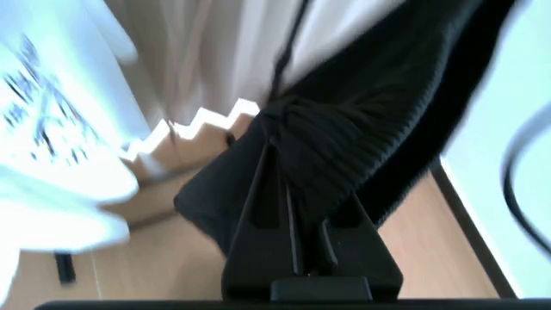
Operator: i need the depth for the spot at <514, 129>
A) 45.1 centimetres
B) 71.1 centimetres
C) 111.9 centimetres
D) 176.3 centimetres
Robot: C)
Operator: How long would a straight line from the spot at <183, 101> to the spot at <514, 129> be?
A) 86.1 centimetres
B) 129.7 centimetres
C) 57.2 centimetres
Robot: B)
Operator: which of the spot at <89, 69> and the spot at <32, 73> does the camera see from farther away
A) the spot at <32, 73>
B) the spot at <89, 69>
Robot: B)
Operator: depth of the spot at <472, 287>
A) 385.9 centimetres
B) 226.7 centimetres
C) 133.2 centimetres
Robot: C)
